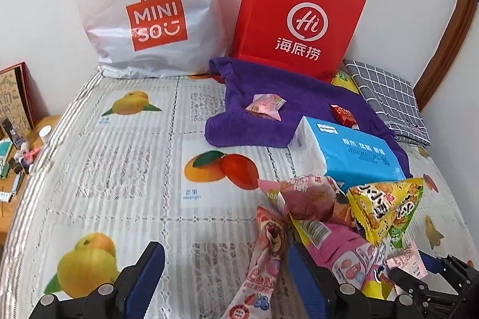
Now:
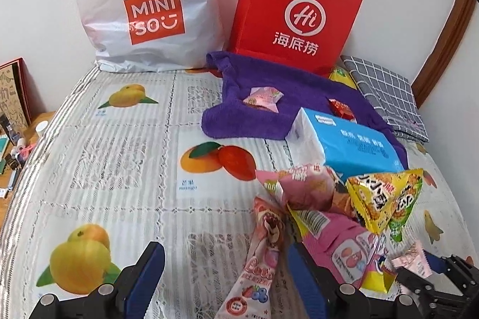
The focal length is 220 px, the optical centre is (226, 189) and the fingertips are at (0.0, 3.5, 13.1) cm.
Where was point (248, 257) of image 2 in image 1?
[250, 266]
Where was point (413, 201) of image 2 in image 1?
[414, 208]
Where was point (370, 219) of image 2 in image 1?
[370, 228]
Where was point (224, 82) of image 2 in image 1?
[226, 89]
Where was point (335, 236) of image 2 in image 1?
[336, 248]
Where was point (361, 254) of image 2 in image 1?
[360, 266]
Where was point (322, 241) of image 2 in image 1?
[323, 251]
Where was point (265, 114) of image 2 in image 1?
[267, 122]
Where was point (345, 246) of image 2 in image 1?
[345, 257]
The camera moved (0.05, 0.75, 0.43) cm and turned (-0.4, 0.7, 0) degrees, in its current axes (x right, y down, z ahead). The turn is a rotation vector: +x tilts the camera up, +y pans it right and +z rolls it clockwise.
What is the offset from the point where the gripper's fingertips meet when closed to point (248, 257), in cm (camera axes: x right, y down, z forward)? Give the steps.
Same point in image 1: (250, 266)
Lens distortion: small
With the camera's turn undone = (250, 266) rotated by (0.4, -0.7, 0) degrees = (247, 264)
Shift in y = 264 − 257 = 7 px, too small to triangulate
Estimated depth ≈ 17.1 cm
Right of the camera ≈ 1.8 cm
Down from the camera ≈ 5.6 cm
From the fingertips = (right, down, depth) − fingertips = (1.8, 5.6, 17.1) − (0.0, 3.5, 13.1) = (1.8, 2.1, 4.0) cm
If I closed now, would that point be between the fingertips? no
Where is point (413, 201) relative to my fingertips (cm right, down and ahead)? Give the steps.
Same point in image 1: (414, 208)
Lens distortion: too large to triangulate
Estimated depth ≈ 19.3 cm
Right of the camera ≈ 22.8 cm
Down from the camera ≈ 1.5 cm
From the fingertips = (right, down, depth) − fingertips = (22.8, 1.5, 19.3) − (0.0, 3.5, 13.1) = (22.8, -2.0, 6.2) cm
If I closed now, would that point be between the fingertips? no
